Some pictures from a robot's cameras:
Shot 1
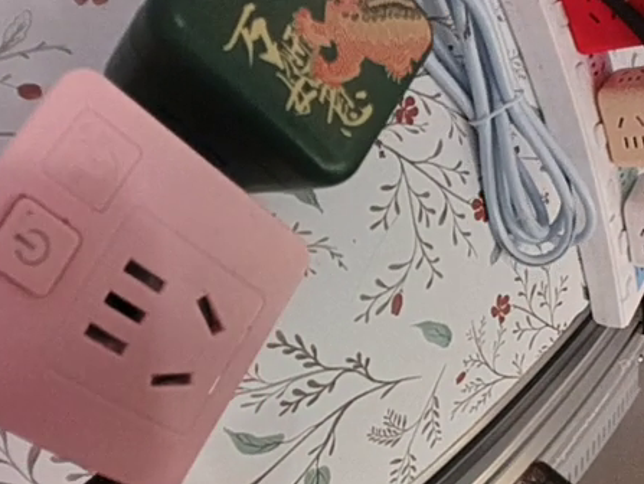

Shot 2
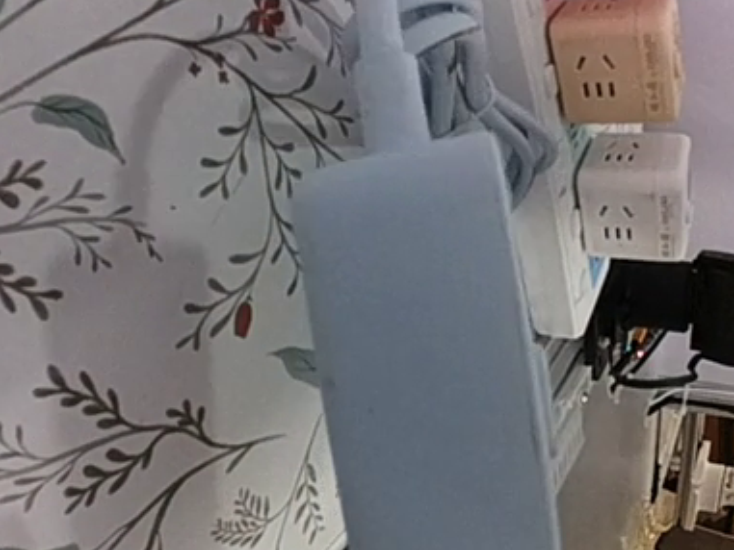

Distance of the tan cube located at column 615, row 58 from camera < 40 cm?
yes

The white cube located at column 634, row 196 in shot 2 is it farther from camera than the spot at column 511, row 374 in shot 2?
yes

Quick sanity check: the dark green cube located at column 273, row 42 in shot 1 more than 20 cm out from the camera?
no

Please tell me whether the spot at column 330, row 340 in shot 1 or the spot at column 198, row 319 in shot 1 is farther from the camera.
The spot at column 330, row 340 in shot 1 is the farther one.

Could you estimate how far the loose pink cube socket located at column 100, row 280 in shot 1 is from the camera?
7.4 cm.

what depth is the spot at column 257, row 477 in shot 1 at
Depth: 19.1 cm.

